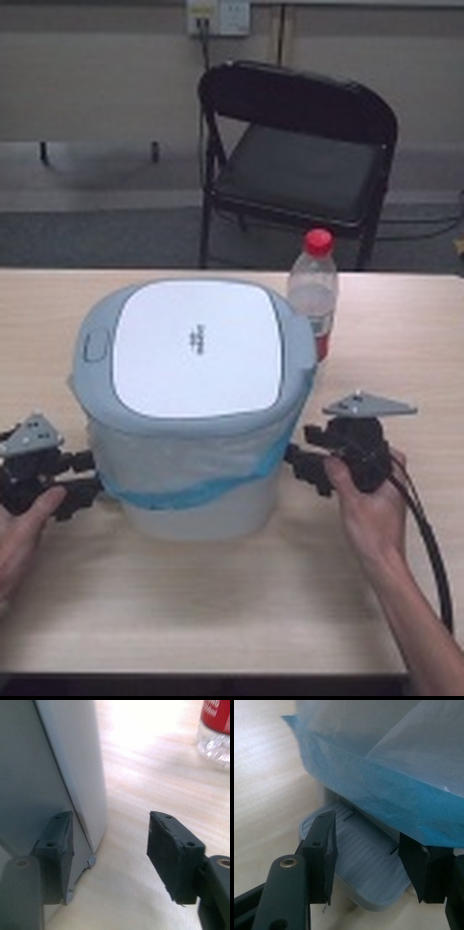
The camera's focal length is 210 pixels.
Out of the spot at (x=17, y=731) and the spot at (x=102, y=899), closest to the camera is the spot at (x=17, y=731).
The direct distance between the spot at (x=188, y=800) and the spot at (x=9, y=873) works out to 16 centimetres.
In this photo, of the spot at (x=229, y=896) and the spot at (x=188, y=800), the one closer to the camera is the spot at (x=229, y=896).
The real-world distance between the spot at (x=165, y=860) and the spot at (x=229, y=896) is approximately 3 centimetres.
The camera is separated from the spot at (x=165, y=860) by 9 centimetres.
